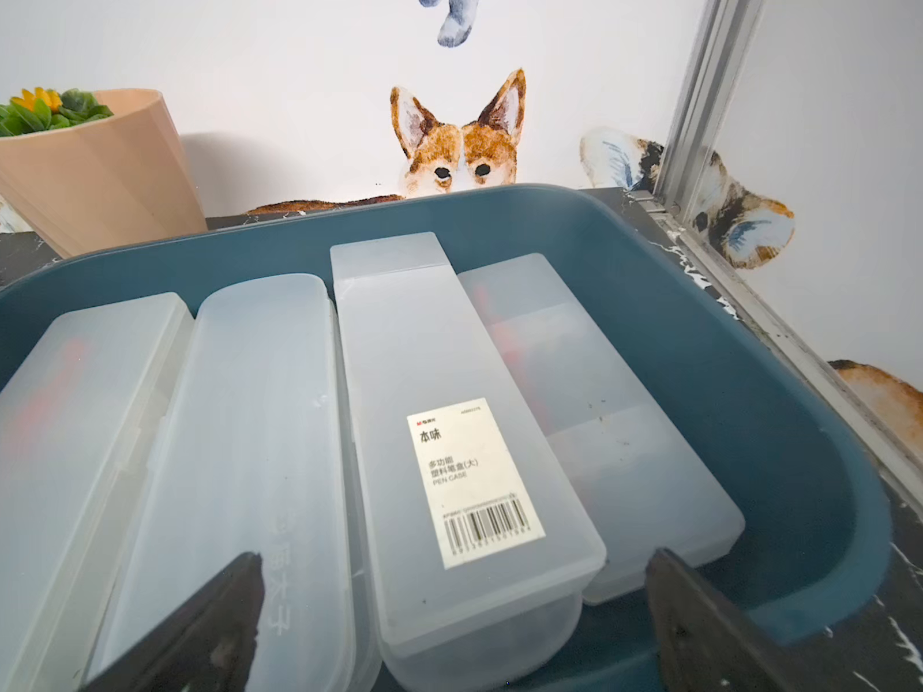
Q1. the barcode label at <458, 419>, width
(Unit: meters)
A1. Probably around 0.03 m.

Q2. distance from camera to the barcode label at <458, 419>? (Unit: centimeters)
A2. About 15 cm.

